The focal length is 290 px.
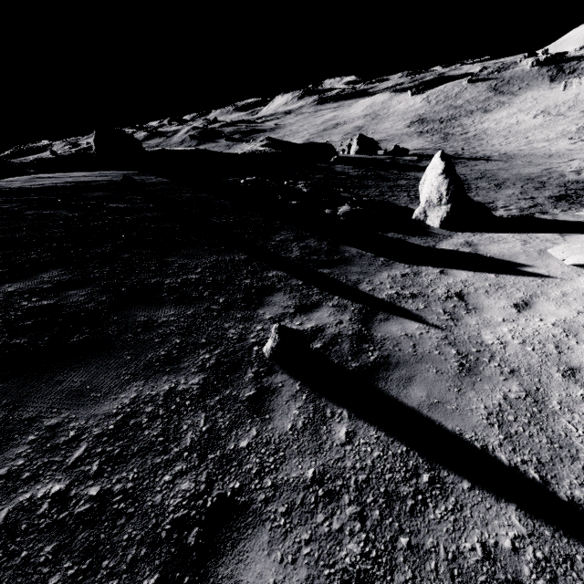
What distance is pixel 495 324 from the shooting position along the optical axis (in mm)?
5172

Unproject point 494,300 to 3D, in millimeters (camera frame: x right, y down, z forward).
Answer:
(4077, 175, 5891)

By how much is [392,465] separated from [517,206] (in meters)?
17.6

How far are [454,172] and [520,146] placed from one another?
142ft

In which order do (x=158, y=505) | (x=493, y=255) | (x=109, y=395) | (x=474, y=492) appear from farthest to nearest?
(x=493, y=255), (x=109, y=395), (x=474, y=492), (x=158, y=505)

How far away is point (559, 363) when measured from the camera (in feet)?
13.6

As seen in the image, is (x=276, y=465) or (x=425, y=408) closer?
(x=276, y=465)

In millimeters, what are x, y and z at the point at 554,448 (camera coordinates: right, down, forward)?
(2808, 1675, 3125)

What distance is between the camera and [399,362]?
4.25 meters

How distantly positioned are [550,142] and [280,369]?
55376 millimetres

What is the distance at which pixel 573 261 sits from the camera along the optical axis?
6.82 metres

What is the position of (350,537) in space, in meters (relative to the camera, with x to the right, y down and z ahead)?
(0.48, 2.00, 2.37)

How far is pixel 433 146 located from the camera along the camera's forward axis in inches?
2149

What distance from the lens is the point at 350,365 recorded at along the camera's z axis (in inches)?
164

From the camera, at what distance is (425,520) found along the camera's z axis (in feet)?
8.20

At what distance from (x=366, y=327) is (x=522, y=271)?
4.74m

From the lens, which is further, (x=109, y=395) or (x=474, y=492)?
(x=109, y=395)

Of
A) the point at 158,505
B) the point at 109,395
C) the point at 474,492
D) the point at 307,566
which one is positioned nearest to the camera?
the point at 307,566

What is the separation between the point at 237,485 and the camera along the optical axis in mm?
2688

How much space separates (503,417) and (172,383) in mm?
4029

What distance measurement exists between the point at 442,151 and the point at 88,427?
14.2 metres

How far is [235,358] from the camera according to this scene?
13.8 ft

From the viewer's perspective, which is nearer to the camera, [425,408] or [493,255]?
[425,408]
